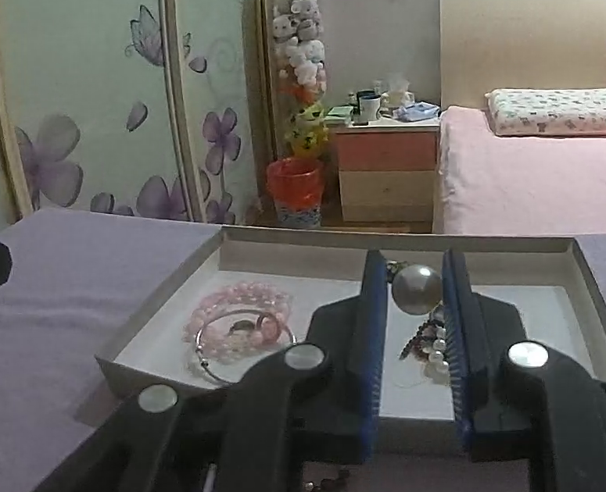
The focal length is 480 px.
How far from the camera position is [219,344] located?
344 millimetres

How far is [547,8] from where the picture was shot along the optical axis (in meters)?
1.748

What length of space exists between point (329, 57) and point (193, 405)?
7.610ft

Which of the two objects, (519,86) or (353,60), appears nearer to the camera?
(519,86)

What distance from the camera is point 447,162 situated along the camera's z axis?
5.172 ft

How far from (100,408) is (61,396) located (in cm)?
3.8

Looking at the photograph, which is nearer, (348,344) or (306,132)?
(348,344)

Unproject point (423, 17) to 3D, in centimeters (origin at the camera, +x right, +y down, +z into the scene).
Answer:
(53.4, -105.3, 199.0)

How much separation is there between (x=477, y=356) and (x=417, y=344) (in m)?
0.253

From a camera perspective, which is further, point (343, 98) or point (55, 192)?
point (343, 98)

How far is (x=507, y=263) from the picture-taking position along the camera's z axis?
381 millimetres

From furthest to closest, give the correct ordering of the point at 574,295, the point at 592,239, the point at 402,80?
the point at 402,80 → the point at 592,239 → the point at 574,295

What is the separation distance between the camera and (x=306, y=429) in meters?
0.073

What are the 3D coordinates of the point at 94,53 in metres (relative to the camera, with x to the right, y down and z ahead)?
(-0.607, -0.488, 1.174)

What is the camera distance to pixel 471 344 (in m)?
0.083

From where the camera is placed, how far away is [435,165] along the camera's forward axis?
1.883 metres

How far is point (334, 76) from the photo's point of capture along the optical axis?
2235 millimetres

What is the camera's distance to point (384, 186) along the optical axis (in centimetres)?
206.0

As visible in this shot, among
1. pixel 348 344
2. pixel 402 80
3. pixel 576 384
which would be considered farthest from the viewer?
pixel 402 80

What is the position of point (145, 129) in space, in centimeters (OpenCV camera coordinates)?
(-52.0, -34.9, 147.1)

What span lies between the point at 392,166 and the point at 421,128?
21.3 centimetres

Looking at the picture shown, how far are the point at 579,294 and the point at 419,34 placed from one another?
6.610 feet

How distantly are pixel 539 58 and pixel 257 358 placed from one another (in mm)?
2075
